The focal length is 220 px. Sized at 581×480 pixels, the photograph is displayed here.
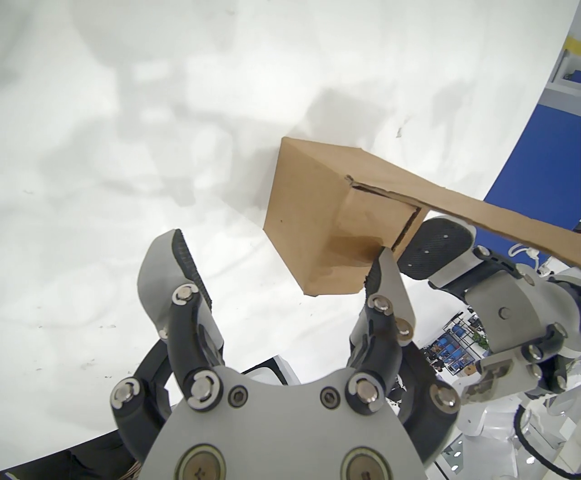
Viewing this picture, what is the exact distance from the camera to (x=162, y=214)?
0.150 metres

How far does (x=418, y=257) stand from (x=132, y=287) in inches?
9.26

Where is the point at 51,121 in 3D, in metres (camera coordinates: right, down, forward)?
(-0.113, -0.061, 0.096)

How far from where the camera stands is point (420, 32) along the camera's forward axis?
0.147m

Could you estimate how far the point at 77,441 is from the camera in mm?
281

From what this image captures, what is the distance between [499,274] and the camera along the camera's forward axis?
0.484 ft

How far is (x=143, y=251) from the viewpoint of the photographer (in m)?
0.160

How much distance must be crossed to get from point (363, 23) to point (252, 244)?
0.179 metres

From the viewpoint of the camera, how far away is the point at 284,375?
0.533 m

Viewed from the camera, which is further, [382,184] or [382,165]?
[382,165]

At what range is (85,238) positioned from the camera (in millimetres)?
136

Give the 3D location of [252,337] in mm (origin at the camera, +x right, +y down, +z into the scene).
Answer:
(-44, 132, 313)

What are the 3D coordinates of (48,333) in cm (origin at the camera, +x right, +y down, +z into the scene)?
(-19.3, 7.1, 16.3)

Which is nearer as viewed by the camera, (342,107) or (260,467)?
(260,467)

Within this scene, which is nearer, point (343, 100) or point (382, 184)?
point (382, 184)

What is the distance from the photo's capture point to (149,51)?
0.097 m

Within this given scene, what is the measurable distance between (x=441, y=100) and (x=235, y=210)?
222mm

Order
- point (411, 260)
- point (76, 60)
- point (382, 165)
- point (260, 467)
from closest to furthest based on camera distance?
point (260, 467)
point (76, 60)
point (382, 165)
point (411, 260)

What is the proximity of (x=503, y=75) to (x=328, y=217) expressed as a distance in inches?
11.64

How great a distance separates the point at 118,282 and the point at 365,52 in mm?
247

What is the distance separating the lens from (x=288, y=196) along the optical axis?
152 millimetres

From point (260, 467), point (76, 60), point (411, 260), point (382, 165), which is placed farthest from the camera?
point (411, 260)

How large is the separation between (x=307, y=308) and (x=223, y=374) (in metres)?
0.282
